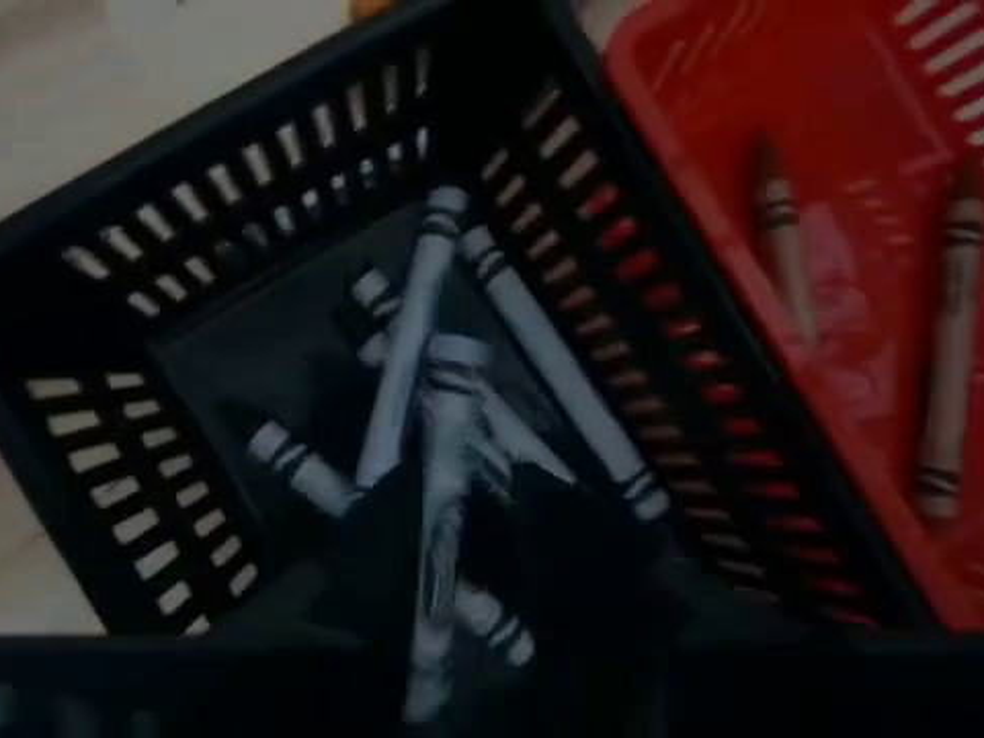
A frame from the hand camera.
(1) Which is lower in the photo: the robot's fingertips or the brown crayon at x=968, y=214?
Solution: The robot's fingertips.
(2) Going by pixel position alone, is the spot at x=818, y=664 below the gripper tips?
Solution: Yes.
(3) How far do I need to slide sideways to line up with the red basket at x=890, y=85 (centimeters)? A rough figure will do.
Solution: 11 centimeters right.
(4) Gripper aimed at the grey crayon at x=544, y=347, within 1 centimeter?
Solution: No.
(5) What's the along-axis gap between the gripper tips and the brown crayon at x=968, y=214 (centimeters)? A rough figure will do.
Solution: 7 centimeters.
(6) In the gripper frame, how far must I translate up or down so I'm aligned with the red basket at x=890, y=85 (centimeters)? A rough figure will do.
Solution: 7 centimeters up.
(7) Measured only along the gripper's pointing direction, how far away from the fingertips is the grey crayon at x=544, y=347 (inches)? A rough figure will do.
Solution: 2 inches.
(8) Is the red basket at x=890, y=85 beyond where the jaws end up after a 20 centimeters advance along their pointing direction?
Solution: No.
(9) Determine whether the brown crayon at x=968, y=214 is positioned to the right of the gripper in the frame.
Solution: Yes.
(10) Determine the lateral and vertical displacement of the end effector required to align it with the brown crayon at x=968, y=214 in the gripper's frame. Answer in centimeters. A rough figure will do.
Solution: 13 centimeters right, 4 centimeters up.
